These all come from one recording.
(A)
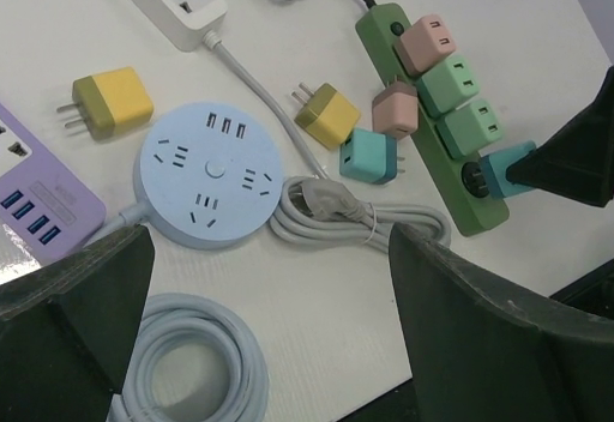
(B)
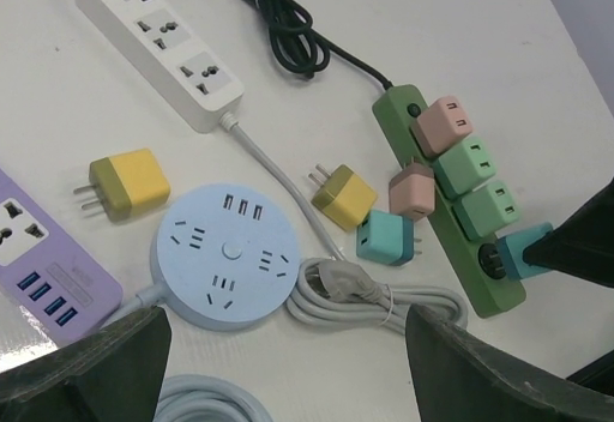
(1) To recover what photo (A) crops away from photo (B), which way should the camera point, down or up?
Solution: Up.
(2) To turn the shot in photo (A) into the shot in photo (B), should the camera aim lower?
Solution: No.
